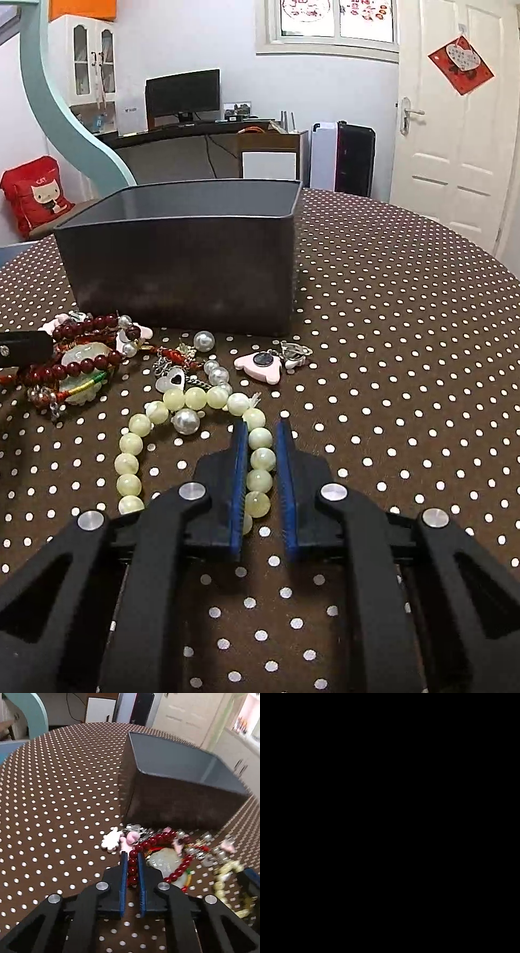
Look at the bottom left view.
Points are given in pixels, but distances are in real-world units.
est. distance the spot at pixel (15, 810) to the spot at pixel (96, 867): 11 centimetres
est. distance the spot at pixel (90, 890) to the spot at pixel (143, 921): 6 centimetres
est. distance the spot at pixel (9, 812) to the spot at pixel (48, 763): 10 centimetres
